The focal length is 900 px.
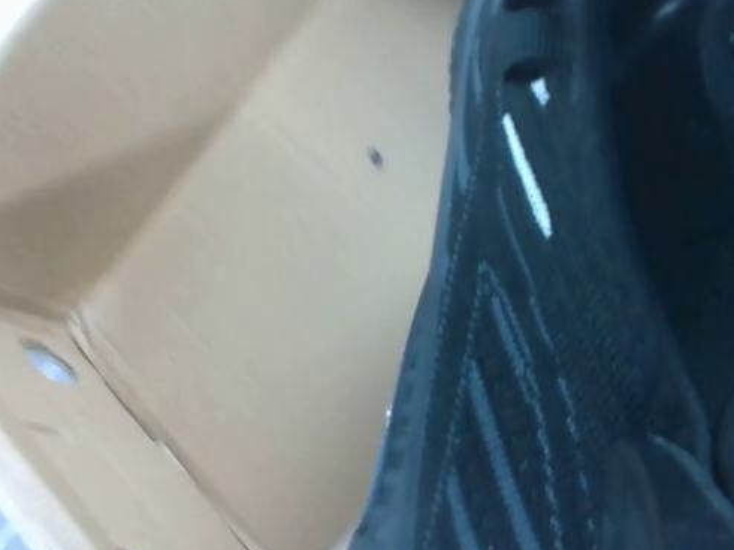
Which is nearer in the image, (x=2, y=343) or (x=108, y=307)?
(x=2, y=343)

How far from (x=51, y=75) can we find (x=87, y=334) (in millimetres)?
137

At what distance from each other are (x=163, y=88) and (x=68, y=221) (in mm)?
76

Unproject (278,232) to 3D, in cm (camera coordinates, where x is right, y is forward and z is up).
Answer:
(-4.2, 42.7, 2.0)

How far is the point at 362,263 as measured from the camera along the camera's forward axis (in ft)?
1.341

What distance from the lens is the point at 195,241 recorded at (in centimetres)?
44.2

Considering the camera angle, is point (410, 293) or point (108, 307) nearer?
point (410, 293)

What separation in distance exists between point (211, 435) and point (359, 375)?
7.7 cm

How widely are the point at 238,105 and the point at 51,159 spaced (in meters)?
0.099

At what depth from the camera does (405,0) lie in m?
0.426

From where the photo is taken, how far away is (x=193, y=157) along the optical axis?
1.464ft

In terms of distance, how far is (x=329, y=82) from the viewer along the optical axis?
0.432 m

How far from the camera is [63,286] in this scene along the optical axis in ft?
1.449

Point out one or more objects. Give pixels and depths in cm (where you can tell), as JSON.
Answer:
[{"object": "box floor", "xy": [254, 298], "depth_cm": 42.5}, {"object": "shoe", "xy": [537, 372]}]

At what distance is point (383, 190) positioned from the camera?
41.2cm

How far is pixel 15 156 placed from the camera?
371mm

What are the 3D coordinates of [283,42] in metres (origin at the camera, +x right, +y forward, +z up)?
(-0.040, 0.439, 0.112)
